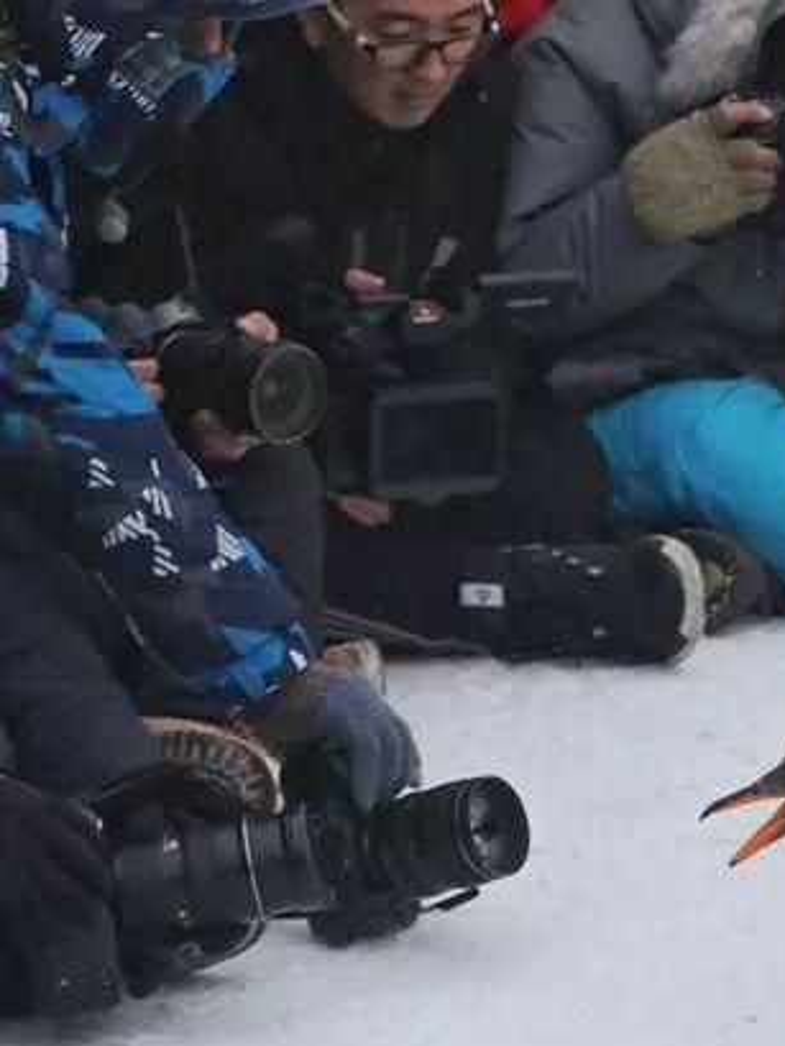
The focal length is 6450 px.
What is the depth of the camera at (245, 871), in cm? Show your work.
Endpoints: (0, 899), (523, 867)
Actual span ≈ 33.4 cm
Span in pixels = sqrt((523 - 0)^2 + (899 - 867)^2) = 524 px
Distance = focal length * actual span / span in pixels = 6450 * 33.4 / 524 = 411.1 cm
